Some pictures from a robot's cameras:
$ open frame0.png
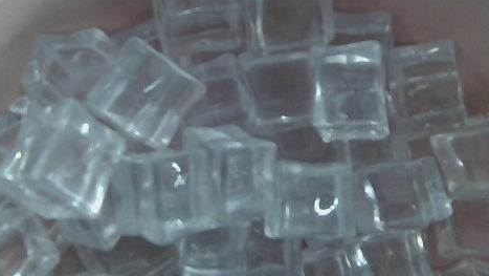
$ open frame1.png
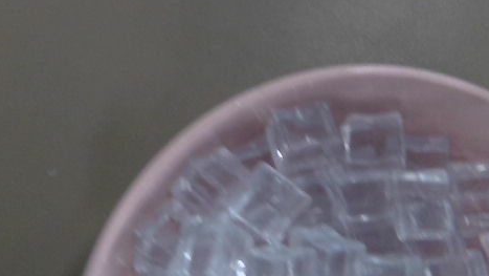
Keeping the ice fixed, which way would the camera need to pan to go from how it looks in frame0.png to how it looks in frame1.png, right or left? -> left
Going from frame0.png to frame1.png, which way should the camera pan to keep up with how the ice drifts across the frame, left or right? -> right
